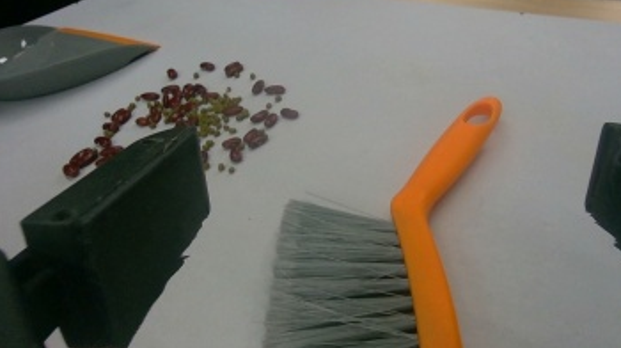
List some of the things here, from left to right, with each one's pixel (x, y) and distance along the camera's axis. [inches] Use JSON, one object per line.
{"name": "red bean", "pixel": [70, 169], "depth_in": 10.6}
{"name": "red bean", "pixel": [82, 158], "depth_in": 10.9}
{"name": "red bean", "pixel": [231, 70], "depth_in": 13.7}

